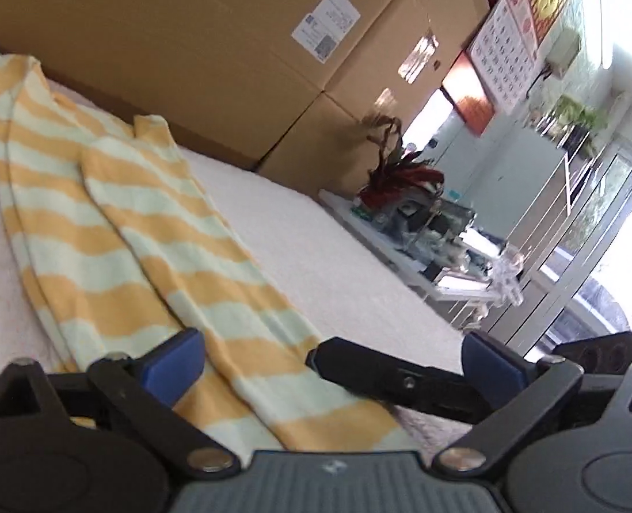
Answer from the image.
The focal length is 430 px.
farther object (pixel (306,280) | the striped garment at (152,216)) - Pixel (306,280).
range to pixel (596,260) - 1986mm.
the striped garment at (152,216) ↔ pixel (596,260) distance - 2369mm.
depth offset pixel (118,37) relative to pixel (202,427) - 221mm.
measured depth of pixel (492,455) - 63mm.
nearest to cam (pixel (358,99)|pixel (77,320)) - Pixel (77,320).
